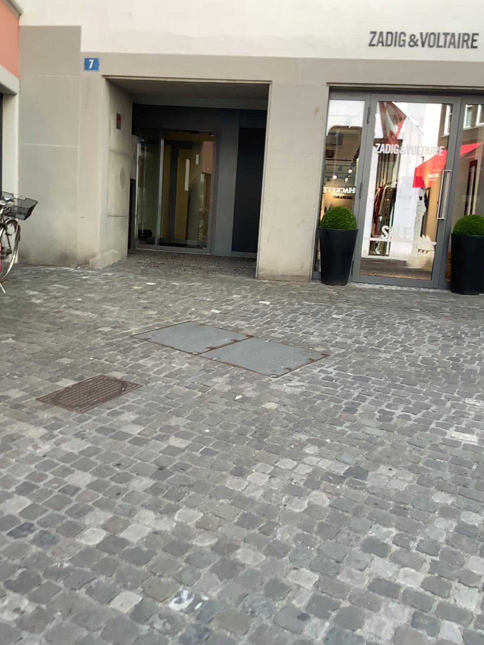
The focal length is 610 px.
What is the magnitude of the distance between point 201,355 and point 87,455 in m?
1.64

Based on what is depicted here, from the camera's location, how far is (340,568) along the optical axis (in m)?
2.08

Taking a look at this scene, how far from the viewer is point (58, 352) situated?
4276mm

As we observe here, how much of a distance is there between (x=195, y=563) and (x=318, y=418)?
4.61ft

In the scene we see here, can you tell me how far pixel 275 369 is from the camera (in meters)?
4.09

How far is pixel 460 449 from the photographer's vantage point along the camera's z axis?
3009mm

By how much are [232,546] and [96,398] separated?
1.57m

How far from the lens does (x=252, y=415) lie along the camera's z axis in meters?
3.32

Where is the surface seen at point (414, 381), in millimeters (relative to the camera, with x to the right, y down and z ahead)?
(1128, 384, 3987)

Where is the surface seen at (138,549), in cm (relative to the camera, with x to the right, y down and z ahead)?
(-36, 79, 213)

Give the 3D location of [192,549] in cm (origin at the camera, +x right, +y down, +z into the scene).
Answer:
(-17, 79, 215)

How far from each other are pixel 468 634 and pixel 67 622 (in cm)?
117

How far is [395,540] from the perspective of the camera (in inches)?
88.5

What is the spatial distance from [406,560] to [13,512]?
1.46 metres

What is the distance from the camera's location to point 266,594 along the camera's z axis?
194 cm

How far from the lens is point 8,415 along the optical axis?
10.5 feet

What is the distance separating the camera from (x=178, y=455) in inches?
111

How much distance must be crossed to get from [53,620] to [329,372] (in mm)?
2609
